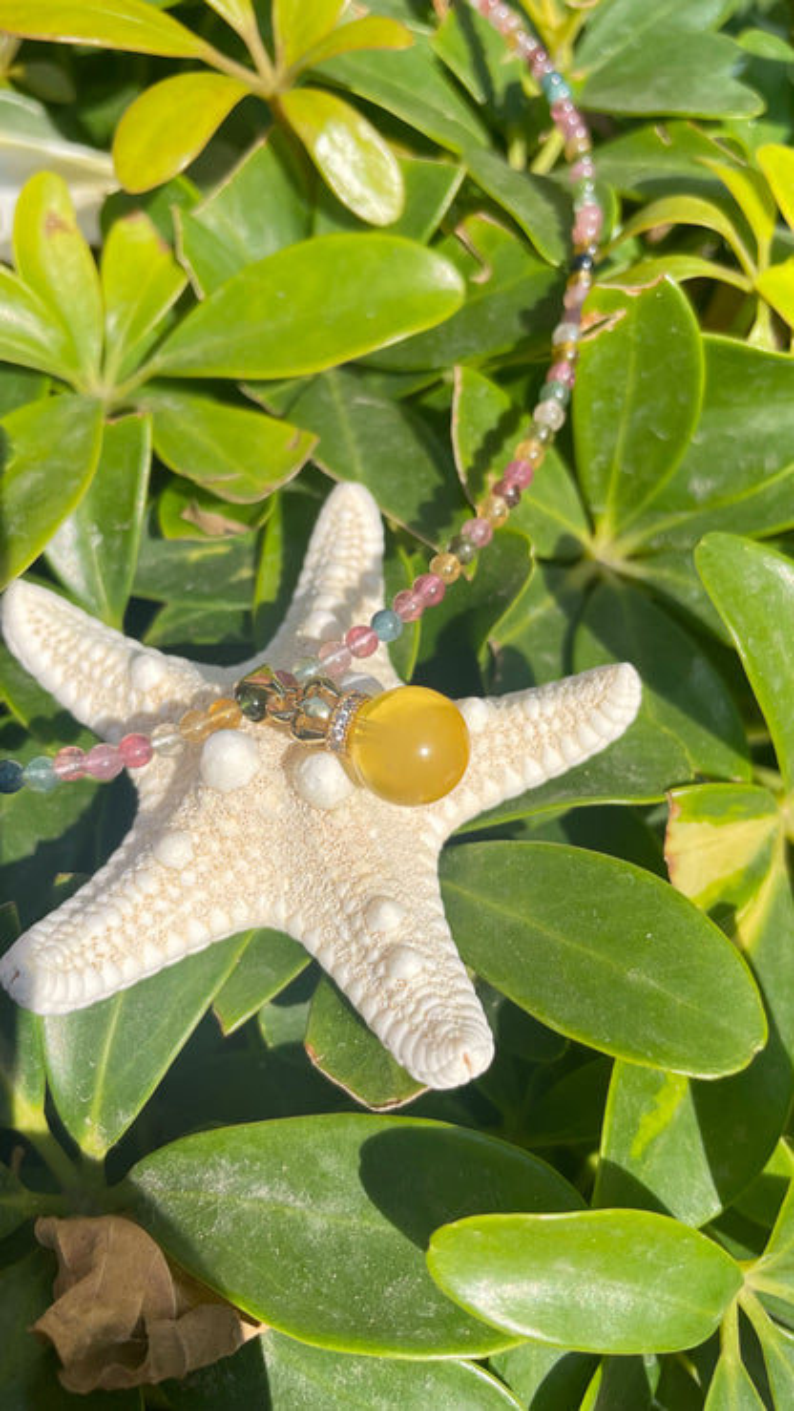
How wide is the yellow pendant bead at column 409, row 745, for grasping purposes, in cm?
1.4 cm.
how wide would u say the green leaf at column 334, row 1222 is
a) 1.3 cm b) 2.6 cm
b)
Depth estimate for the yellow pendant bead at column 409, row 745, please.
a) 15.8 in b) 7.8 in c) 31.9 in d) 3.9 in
b)
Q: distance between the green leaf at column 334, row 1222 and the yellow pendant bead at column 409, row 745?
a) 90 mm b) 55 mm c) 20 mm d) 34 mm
b)
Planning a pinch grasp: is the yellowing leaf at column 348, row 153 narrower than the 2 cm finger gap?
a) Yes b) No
a)
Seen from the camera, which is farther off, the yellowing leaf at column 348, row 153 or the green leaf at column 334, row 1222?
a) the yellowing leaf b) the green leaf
a)
